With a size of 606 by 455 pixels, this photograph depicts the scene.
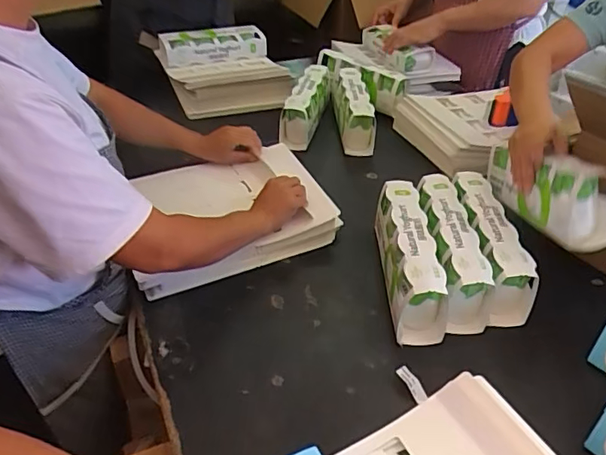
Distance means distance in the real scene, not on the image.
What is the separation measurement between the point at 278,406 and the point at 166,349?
0.173 metres

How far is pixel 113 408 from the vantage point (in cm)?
77.5

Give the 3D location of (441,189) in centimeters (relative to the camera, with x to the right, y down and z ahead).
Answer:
(22.5, -6.2, 82.7)

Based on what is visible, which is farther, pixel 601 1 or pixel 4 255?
pixel 601 1

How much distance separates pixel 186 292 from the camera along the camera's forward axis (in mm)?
773

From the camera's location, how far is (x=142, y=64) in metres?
1.575

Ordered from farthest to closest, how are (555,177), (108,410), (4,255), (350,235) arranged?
1. (350,235)
2. (108,410)
3. (555,177)
4. (4,255)

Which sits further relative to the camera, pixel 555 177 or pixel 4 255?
pixel 555 177

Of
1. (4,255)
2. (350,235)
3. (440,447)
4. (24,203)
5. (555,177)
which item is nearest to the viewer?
(440,447)

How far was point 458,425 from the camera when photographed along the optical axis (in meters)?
0.472

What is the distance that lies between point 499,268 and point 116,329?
54.9cm

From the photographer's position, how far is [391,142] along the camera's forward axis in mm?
1161

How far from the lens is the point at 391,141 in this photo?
45.78 inches

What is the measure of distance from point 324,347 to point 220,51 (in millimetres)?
942

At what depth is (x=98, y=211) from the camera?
561 millimetres

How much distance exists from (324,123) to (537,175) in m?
0.570

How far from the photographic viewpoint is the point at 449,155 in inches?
41.25

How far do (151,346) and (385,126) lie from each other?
2.457 ft

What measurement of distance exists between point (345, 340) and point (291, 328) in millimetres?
79

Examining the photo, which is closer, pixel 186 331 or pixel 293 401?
pixel 293 401

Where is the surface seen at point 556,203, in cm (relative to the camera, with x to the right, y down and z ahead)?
(34.5, -3.3, 68.6)

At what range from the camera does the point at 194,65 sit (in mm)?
1323

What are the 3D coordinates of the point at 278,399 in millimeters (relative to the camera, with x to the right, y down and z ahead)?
(-30, 214, 643)
